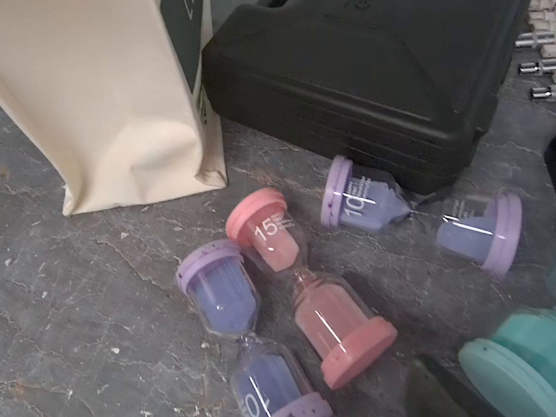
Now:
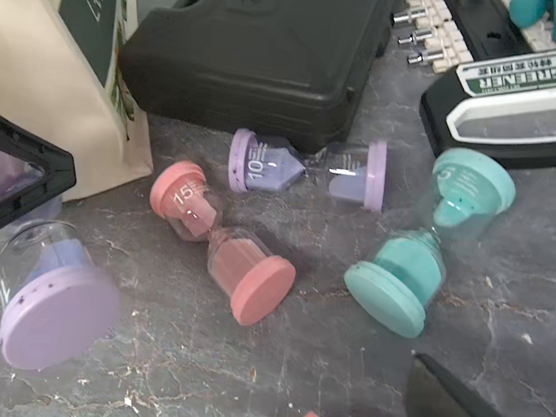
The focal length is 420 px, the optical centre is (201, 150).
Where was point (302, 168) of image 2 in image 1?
[407, 210]
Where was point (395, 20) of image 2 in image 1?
[517, 43]
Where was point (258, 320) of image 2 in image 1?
[348, 381]
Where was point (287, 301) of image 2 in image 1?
[381, 363]
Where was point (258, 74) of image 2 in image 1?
[367, 98]
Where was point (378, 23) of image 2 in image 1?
[509, 50]
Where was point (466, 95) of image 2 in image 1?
out of view
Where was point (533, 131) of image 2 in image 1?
out of view
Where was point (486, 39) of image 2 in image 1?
out of view
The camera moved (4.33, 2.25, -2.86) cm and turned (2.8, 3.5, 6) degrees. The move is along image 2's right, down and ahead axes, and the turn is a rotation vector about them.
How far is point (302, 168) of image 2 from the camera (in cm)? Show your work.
In image 1: (407, 210)
Lens distortion: small
Corrected for the turn = (407, 210) rotated by (-2.8, -3.5, -6) degrees = (383, 209)
Shift in x = 383 − 302 = 81 px
Pixels from centre = 383 − 201 = 182 px
Depth = (focal length × move right − pixels from centre × move ahead) ÷ shift = (420 × 4.33 − 182 × (-2.86)) ÷ 81 = (1818.6 − (-520.52)) ÷ 81 = 2339.12 ÷ 81 = 28.9 cm
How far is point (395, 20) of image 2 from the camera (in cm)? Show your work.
In image 1: (517, 43)
Lens distortion: small, but non-square pixels can throw off triangulation
Depth by eye ≈ 37.1 cm
